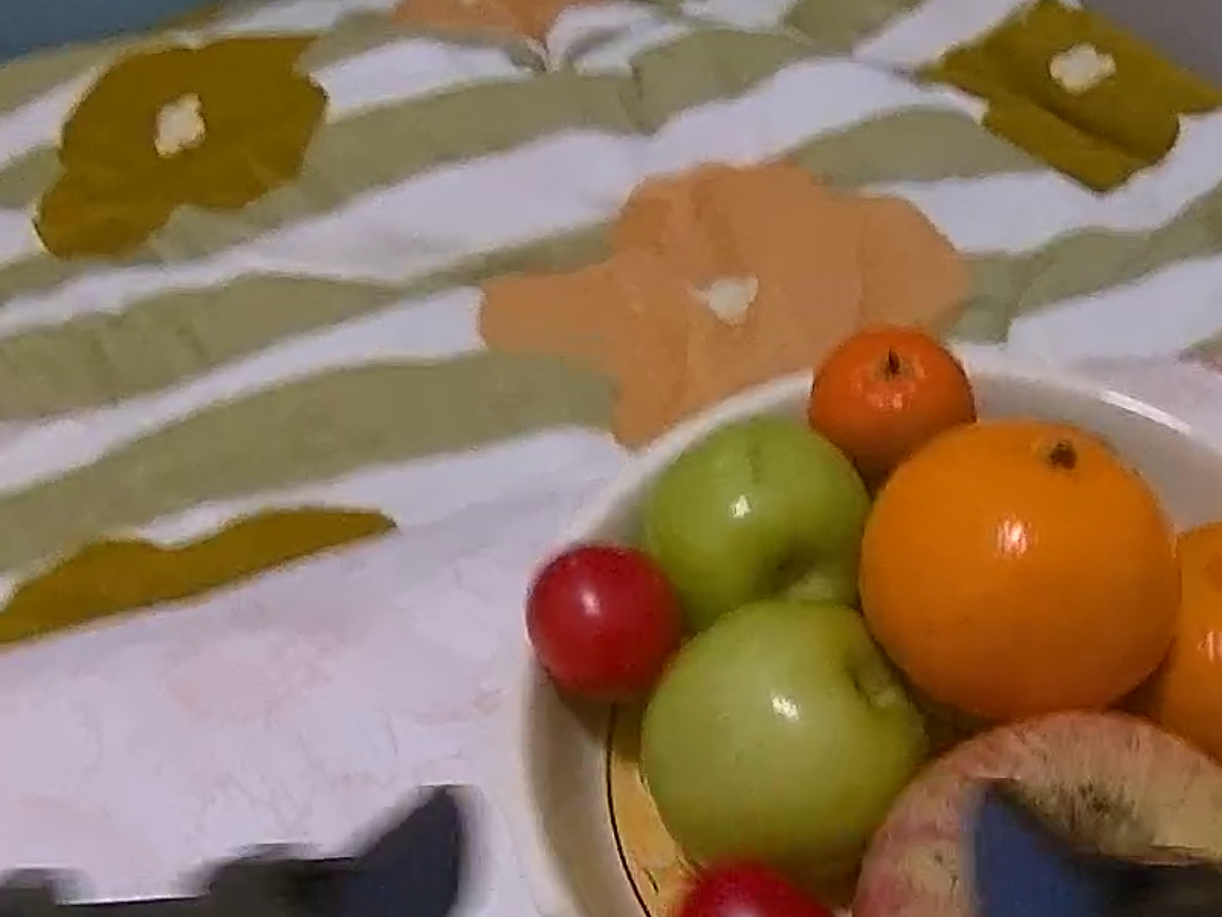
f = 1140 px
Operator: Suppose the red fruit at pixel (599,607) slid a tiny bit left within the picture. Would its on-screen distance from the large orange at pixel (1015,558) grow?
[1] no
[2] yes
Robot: [2]
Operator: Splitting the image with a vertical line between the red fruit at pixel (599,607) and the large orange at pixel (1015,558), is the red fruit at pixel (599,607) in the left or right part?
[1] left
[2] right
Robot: [1]
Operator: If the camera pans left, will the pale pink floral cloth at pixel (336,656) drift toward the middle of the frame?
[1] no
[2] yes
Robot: [2]
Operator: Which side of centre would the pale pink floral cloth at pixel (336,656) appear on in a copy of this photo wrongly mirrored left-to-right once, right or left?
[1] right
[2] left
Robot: [1]
